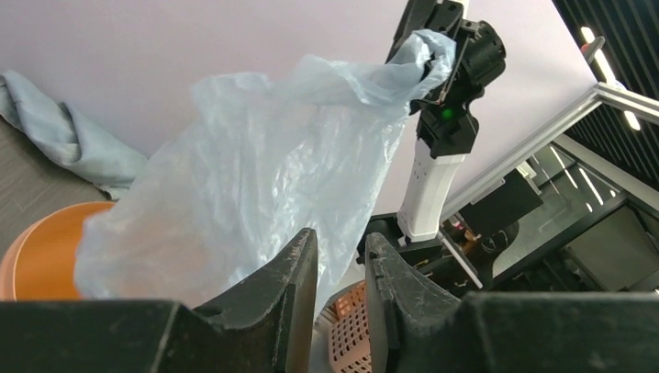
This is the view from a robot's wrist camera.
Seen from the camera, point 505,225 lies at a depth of 112 cm.
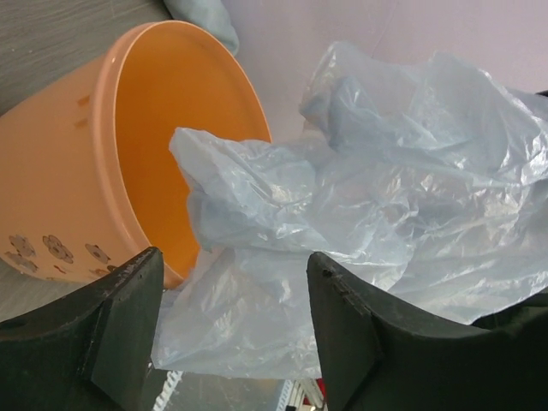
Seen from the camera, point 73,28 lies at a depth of 48 cm.
